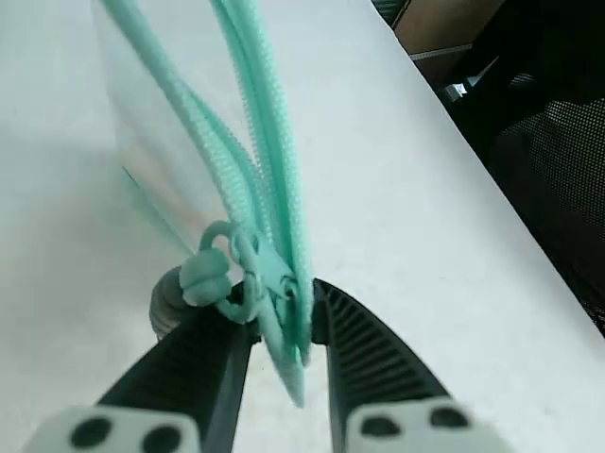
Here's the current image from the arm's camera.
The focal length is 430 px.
Between point (173, 352) and point (344, 142), what's the distance?
a) 30.8 centimetres
b) 3.8 centimetres
c) 7.6 centimetres
d) 15.3 centimetres
=> a) 30.8 centimetres
What distance separates point (302, 422) from the camera?
a) 27.6 centimetres
b) 38.8 centimetres
=> a) 27.6 centimetres
What distance separates point (302, 422) from point (368, 323)?
a) 19.3 centimetres
b) 8.9 centimetres
=> a) 19.3 centimetres
Point (408, 75) — depth?
a) 65.3 centimetres
b) 44.7 centimetres
c) 30.6 centimetres
=> b) 44.7 centimetres
How far away from the viewer does point (105, 45) sit?
a) 89.9 centimetres
b) 18.8 centimetres
c) 53.4 centimetres
d) 31.7 centimetres
=> d) 31.7 centimetres
closer one? point (173, 352) / point (344, 142)
a) point (344, 142)
b) point (173, 352)
=> b) point (173, 352)
